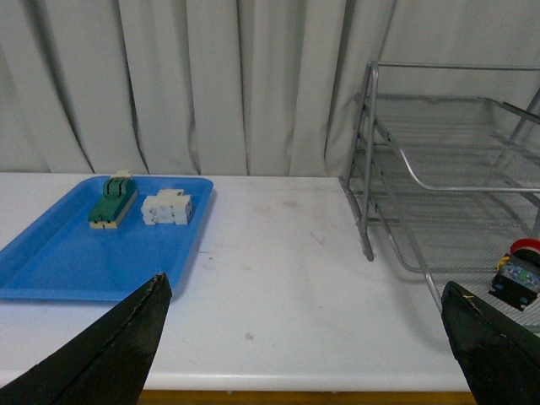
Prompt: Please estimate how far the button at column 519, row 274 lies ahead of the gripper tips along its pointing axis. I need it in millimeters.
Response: 175 mm

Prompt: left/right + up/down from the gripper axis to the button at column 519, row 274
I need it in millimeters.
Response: right: 239 mm / down: 154 mm

